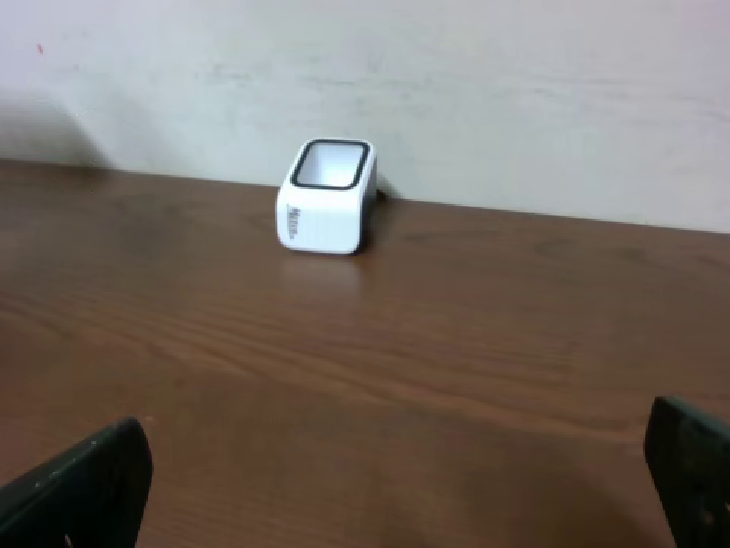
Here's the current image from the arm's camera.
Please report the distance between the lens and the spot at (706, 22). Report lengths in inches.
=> Maybe 17.9 inches.
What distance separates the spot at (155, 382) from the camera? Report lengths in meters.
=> About 0.357 meters from the camera.
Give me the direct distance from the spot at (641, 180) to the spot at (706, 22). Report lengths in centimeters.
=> My estimate is 16.2 centimeters.
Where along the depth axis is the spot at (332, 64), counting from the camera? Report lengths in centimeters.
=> It's about 58.6 centimeters away.
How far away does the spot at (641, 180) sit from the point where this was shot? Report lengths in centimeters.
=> Looks like 53.9 centimeters.
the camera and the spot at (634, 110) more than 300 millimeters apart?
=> Yes
